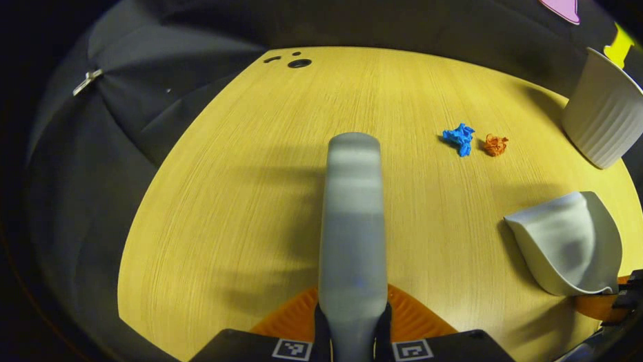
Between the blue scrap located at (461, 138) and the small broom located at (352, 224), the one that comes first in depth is the small broom.
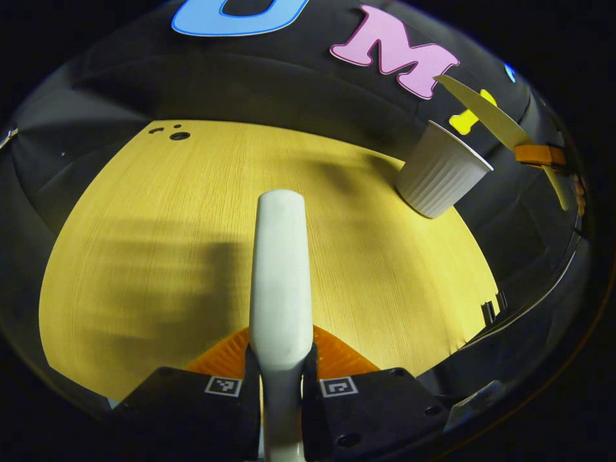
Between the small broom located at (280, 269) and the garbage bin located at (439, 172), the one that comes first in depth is the small broom.
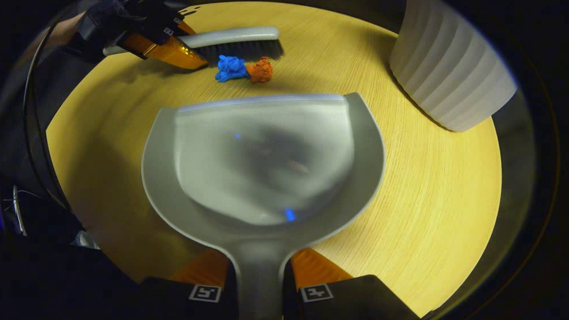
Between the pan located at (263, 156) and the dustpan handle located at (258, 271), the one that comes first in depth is the dustpan handle.
